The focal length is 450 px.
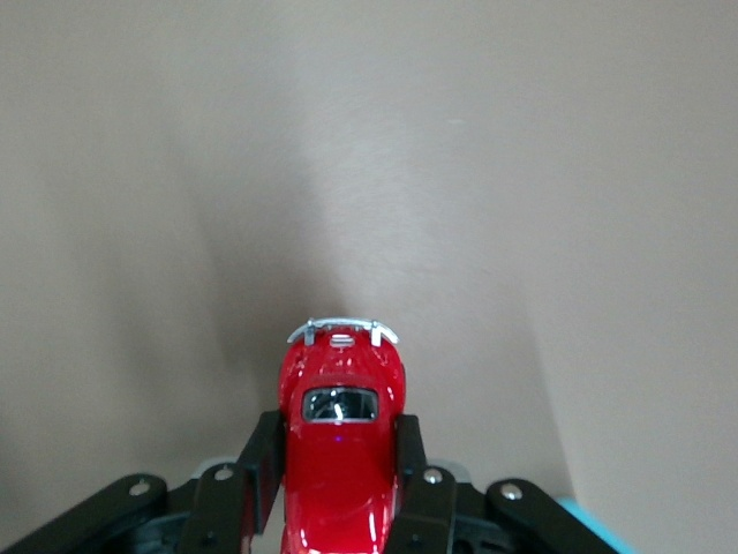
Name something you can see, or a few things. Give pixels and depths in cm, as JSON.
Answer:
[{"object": "red beetle toy", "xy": [341, 444], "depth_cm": 14.0}]

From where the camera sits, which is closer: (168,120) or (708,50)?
(168,120)

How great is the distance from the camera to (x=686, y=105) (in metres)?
0.248

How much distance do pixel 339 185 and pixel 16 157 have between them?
15.4 centimetres

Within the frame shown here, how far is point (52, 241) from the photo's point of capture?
21.6 centimetres

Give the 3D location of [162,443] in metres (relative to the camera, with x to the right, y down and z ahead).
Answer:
(-0.109, 0.086, 0.231)

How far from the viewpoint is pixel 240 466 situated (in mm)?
121

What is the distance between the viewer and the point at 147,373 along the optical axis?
22.7 centimetres

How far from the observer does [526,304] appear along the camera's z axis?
0.248 m

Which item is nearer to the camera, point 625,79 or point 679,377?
point 625,79

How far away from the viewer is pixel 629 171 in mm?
248

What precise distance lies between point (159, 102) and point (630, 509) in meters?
0.348

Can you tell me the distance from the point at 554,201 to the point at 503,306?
0.064m

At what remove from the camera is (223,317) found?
229 mm

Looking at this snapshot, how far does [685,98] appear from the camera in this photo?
248 millimetres

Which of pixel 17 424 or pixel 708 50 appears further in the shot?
pixel 708 50

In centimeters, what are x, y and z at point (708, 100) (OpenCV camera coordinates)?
(19.0, -10.0, 24.9)

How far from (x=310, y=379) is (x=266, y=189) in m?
0.114
